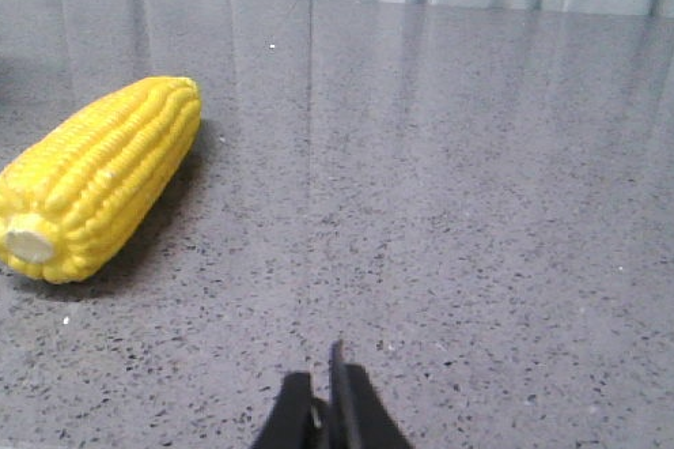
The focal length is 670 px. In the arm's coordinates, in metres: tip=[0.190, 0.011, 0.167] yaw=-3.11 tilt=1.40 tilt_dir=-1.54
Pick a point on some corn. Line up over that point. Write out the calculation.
Corn: pixel (94, 177)
Where the gripper would land: below the image
Gap right in the image ≈ -0.085 m
Gap up in the image ≈ 0.142 m
Image right, in the arm's axes = (cos(yaw), sin(yaw)) = (cos(-3.11), sin(-3.11)) = (-1.000, -0.032)
Image up, in the arm's axes = (-sin(yaw), cos(yaw)) = (0.032, -1.000)
Move = gap right × image right + gap up × image up = -0.085 × (-1.000, -0.032) + 0.142 × (0.032, -1.000) = (0.090, -0.139) m
Target = tip + move = (0.190, 0.011) + (0.090, -0.139) = (0.280, -0.128) m
Distance to move = √(0.090² + (-0.139)²) = 0.166 m
Lined up before the move (within 0.02 m)? 0.166 ≥ 0.02, so no
